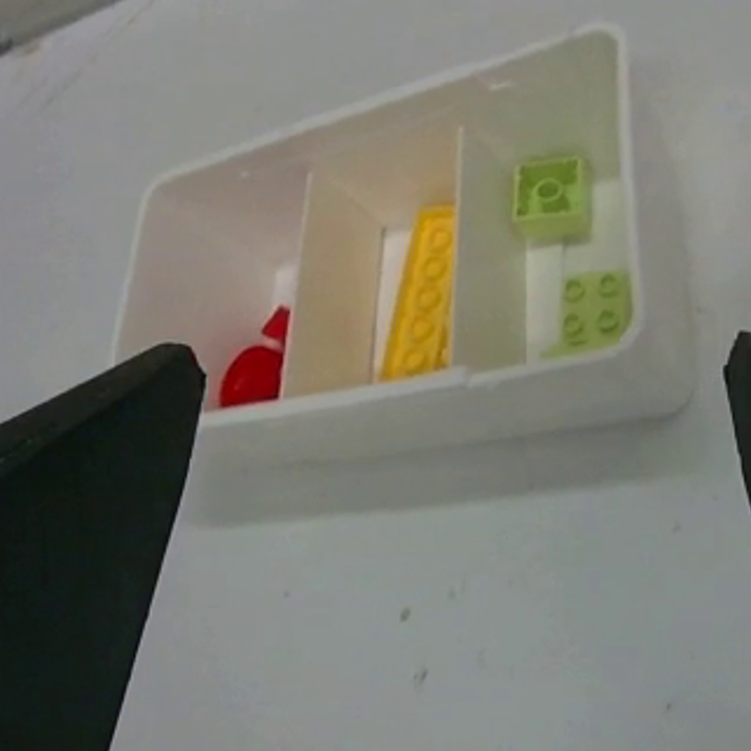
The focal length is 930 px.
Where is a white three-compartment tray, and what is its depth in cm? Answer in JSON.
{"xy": [211, 223], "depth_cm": 49.3}
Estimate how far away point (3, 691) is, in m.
0.091
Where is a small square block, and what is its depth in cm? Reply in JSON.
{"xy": [553, 200], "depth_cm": 42.4}
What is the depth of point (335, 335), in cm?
44.0
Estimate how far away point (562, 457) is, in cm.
39.6
